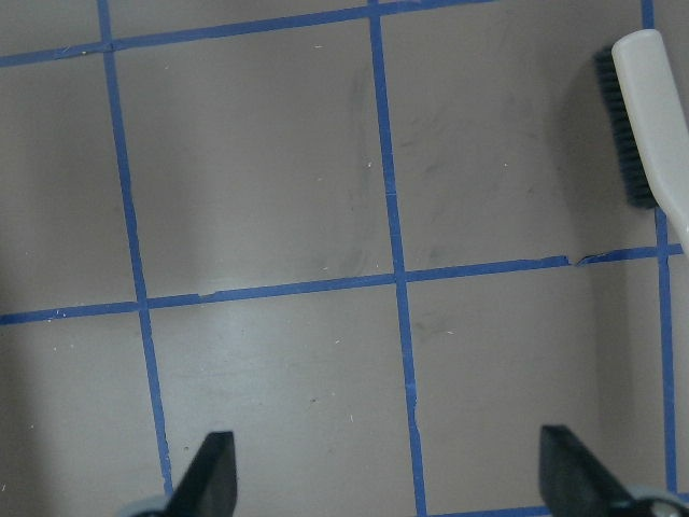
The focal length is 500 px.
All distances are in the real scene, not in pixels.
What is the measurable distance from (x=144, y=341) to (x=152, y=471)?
0.427 ft

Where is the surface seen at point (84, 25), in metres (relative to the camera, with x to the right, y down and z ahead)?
(-0.236, -0.212, 0.449)

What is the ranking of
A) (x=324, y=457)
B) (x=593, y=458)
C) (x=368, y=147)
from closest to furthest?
1. (x=593, y=458)
2. (x=368, y=147)
3. (x=324, y=457)

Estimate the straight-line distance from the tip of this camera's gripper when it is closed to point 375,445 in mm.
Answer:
340

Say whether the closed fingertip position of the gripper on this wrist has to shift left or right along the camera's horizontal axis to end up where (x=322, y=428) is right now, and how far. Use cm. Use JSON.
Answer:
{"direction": "left", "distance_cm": 3.5}

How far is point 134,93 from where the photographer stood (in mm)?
454

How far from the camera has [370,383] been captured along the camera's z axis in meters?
0.473

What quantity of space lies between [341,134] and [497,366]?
25.9 centimetres

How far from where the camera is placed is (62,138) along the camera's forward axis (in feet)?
1.510

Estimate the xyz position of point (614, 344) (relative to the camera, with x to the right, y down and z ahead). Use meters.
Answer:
(0.248, 0.077, 0.460)

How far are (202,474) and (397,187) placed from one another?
364 millimetres

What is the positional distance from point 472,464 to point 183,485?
42.0cm

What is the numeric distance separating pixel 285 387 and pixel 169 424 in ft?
0.397

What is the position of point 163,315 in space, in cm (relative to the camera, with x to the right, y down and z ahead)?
(-17.4, 5.2, 47.4)

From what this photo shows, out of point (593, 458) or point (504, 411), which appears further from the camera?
point (504, 411)

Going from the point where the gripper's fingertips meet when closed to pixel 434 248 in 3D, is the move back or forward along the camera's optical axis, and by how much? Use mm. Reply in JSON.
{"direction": "forward", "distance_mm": 298}

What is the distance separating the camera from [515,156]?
0.447 m

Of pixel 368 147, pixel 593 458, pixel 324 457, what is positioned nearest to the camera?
pixel 593 458

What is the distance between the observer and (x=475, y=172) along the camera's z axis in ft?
1.476

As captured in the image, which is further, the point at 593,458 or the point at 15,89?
the point at 15,89

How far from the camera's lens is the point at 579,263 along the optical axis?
1.490 feet

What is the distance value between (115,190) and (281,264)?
169mm

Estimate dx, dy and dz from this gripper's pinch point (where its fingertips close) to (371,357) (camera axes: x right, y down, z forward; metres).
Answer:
(0.012, 0.033, 0.310)

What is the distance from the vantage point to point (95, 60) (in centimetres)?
45.2

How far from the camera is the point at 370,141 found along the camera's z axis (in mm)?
451

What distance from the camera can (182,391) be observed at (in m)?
0.481
